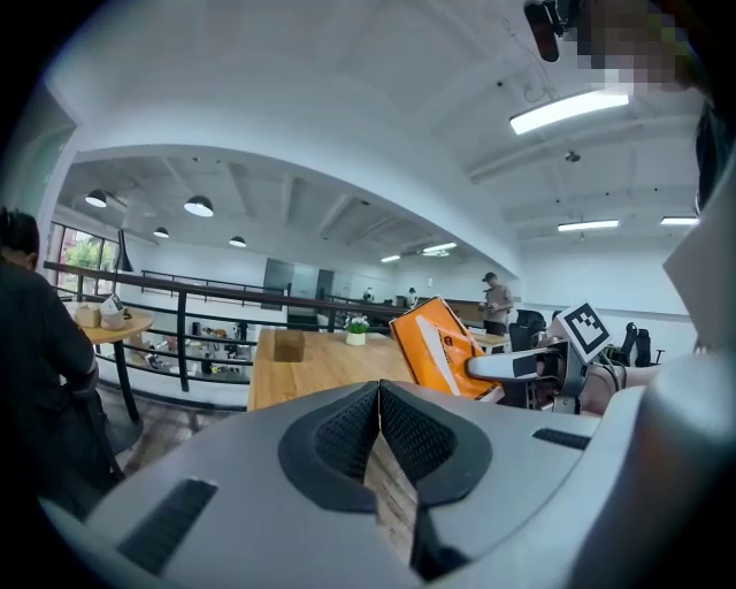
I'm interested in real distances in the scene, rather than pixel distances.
| pixel <355, 267> → pixel <305, 176> length | 18.6 feet |
| pixel <432, 188> → pixel <408, 345> length | 8.8 feet |
| pixel <303, 283> → pixel <416, 341> length | 24.4 feet |
| depth reading for pixel <305, 176> | 4.8 feet |
| pixel <355, 267> z-depth | 23.3 feet |
| further back: pixel <437, 264> or pixel <408, 345> | pixel <437, 264> |
| lens-to-pixel <303, 283> distance | 22.9 feet |
